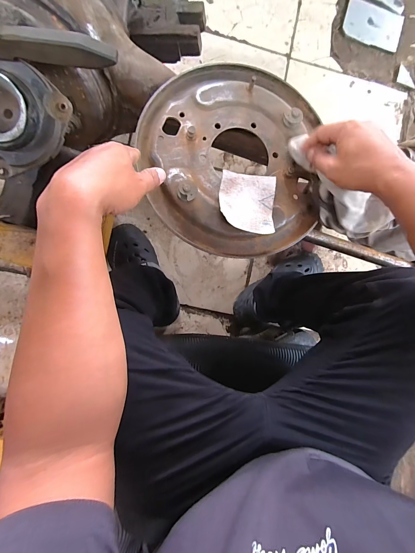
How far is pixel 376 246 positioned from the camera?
0.500 m

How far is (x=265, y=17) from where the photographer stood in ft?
2.605

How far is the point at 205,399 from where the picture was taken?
13.40 inches

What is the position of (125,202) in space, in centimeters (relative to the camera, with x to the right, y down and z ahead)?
(-8.0, -7.2, 26.4)

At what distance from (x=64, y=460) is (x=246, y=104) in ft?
1.586

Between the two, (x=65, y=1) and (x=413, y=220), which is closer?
(x=413, y=220)

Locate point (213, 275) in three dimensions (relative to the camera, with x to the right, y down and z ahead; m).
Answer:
(0.017, -0.003, 0.756)

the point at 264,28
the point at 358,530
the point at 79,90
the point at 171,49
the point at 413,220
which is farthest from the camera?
the point at 264,28

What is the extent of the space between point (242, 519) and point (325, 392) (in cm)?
18.9

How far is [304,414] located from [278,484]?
0.353 feet

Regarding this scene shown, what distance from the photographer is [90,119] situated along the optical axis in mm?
430

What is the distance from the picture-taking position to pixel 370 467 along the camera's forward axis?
0.357 meters

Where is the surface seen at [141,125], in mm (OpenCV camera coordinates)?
(-97, -222, 396)

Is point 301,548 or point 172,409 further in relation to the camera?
point 172,409

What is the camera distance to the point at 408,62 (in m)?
0.845

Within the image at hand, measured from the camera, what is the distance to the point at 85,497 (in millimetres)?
195

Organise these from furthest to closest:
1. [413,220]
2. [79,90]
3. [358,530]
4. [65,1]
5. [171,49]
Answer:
1. [171,49]
2. [79,90]
3. [65,1]
4. [413,220]
5. [358,530]

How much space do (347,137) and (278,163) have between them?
0.387 ft

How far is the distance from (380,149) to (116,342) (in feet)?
1.109

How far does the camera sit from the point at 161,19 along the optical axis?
1.807 ft

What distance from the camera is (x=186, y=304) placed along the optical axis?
739 millimetres

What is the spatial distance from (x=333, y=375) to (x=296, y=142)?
0.329 meters

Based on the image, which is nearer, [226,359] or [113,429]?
[113,429]
